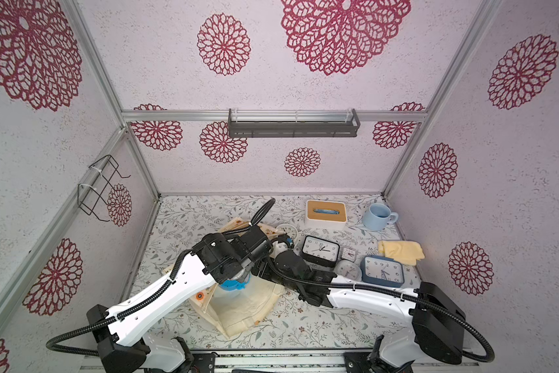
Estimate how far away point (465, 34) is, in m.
0.756
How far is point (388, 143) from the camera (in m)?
1.067
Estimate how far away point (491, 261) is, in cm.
72.3
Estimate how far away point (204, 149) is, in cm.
107.9
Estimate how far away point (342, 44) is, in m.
0.779
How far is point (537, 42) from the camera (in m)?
0.595
